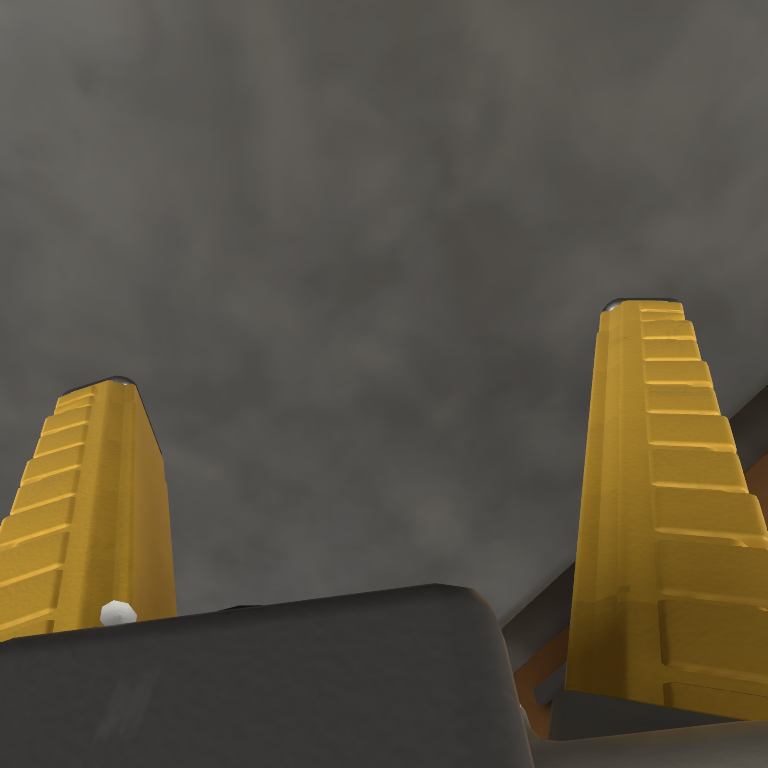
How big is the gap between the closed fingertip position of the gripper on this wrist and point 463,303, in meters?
0.091

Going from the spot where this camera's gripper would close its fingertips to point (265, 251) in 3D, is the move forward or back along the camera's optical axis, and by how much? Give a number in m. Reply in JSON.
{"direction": "forward", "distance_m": 0.068}

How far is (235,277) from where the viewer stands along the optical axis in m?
0.242

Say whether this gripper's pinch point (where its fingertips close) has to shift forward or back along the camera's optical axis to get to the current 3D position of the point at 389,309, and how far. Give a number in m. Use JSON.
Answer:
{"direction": "forward", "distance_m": 0.078}

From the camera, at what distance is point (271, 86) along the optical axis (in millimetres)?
213

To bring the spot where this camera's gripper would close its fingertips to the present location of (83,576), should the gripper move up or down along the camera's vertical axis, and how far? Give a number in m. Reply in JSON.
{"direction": "down", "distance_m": 0.028}

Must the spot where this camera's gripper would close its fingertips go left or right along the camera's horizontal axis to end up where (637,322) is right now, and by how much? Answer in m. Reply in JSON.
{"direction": "right", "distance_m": 0.061}

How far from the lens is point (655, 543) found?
7.8cm

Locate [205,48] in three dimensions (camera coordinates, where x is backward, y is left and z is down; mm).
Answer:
(-208, 60, -113)

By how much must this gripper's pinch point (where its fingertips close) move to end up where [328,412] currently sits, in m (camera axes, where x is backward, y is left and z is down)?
(-0.098, 0.020, 0.012)

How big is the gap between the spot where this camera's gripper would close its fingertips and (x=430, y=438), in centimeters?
11.0

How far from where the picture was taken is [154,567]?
11.1cm

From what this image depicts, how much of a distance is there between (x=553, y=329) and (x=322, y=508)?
132 mm

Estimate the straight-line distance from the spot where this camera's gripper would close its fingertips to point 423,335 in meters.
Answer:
0.088

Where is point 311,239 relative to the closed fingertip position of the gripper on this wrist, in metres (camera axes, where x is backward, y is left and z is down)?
(-0.066, 0.024, -0.055)

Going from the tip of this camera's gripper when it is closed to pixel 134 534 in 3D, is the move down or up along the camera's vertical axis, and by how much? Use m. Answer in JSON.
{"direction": "down", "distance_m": 0.025}

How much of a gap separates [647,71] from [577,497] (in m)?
0.177

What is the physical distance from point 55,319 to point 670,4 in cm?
25.1

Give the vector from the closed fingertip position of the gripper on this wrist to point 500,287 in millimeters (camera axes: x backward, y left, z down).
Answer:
(-75, -50, -38)

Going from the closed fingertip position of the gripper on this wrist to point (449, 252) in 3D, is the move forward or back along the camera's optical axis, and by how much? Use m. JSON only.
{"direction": "forward", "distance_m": 0.069}
